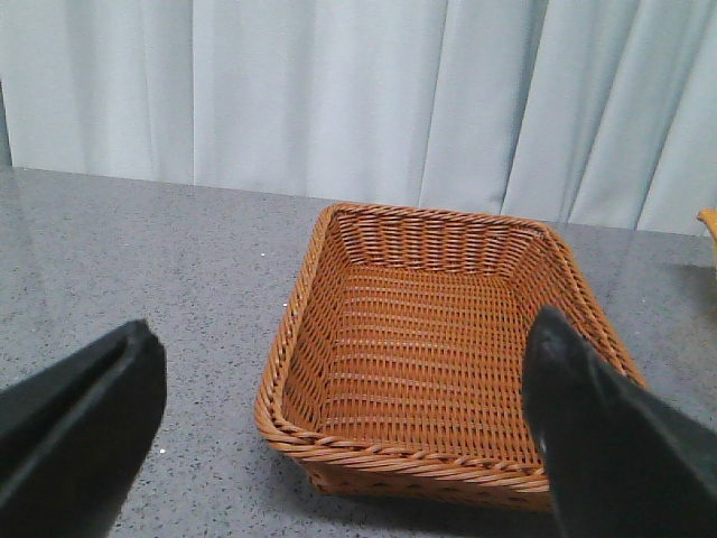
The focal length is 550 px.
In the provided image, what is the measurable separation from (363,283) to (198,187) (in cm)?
33.6

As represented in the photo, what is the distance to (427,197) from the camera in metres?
0.752

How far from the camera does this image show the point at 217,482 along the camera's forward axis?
0.342 meters

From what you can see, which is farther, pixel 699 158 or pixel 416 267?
pixel 699 158

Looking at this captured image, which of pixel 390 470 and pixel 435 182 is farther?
pixel 435 182

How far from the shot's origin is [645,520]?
0.231 feet

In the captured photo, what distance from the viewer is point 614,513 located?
0.076m

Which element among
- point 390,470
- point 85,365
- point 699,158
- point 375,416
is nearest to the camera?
point 85,365

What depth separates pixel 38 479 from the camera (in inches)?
2.58

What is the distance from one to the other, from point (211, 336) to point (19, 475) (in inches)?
16.58

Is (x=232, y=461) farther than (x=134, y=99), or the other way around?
(x=134, y=99)

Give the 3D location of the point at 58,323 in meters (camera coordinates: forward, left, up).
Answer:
(0.471, 0.255, -0.067)

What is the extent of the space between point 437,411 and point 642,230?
520mm

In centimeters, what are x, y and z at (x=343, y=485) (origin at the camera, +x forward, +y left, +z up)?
(32.9, 1.0, -14.4)

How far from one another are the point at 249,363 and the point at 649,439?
40.1 cm

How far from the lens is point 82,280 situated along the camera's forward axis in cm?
53.2

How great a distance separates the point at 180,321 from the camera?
0.487m

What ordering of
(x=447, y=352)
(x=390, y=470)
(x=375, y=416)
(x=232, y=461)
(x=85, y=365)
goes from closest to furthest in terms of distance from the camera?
1. (x=85, y=365)
2. (x=390, y=470)
3. (x=232, y=461)
4. (x=375, y=416)
5. (x=447, y=352)

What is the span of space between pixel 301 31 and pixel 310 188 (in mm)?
204

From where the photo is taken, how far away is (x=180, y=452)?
0.361m

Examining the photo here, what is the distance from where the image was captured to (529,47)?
2.170ft

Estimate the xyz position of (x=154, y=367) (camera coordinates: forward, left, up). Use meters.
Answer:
(0.093, 0.035, -0.021)

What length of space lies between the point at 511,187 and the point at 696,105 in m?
0.238
